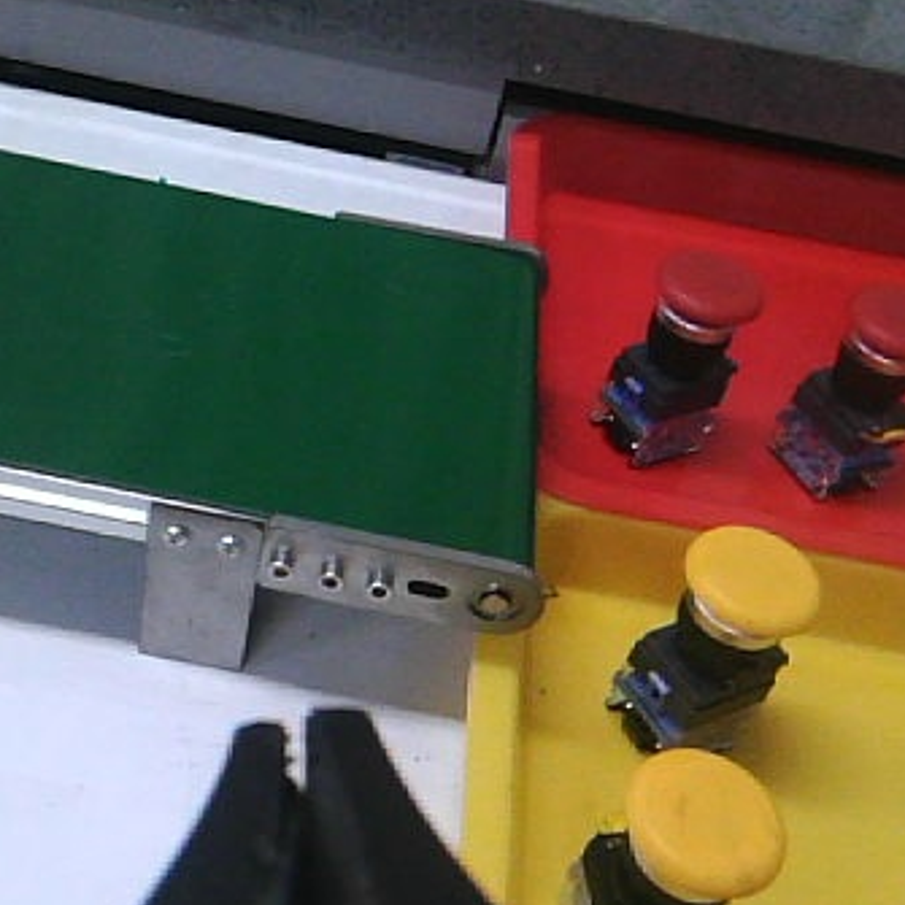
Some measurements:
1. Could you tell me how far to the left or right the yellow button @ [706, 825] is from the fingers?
0.092 m to the right
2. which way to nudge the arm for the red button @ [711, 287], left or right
right
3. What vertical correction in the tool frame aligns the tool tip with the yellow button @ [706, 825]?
0.118 m down
